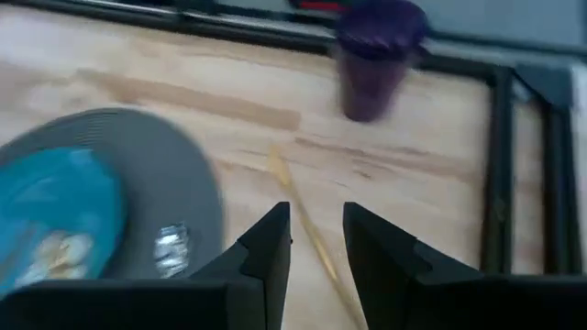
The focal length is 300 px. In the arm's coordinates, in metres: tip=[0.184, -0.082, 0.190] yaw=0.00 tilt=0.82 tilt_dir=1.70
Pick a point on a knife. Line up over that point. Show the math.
Knife: at (310, 230)
Going straight down, the gripper lands at: (328, 274)
Gap right in the image ≈ -0.017 m
Gap up in the image ≈ 0.043 m
Image right, in the arm's axes = (cos(yaw), sin(yaw)) = (cos(0.00), sin(0.00)) = (1.000, 0.000)
Image up, in the arm's axes = (-sin(yaw), cos(yaw)) = (0.000, 1.000)
Move = gap right × image right + gap up × image up = -0.017 × (1.000, 0.000) + 0.043 × (0.000, 1.000) = (-0.017, 0.043) m
Goal = tip + move = (0.184, -0.082) + (-0.017, 0.043) = (0.167, -0.039) m
Distance to move = √((-0.017)² + 0.043²) = 0.046 m
Already lined up (within 0.02 m)? 0.046 ≥ 0.02, so no
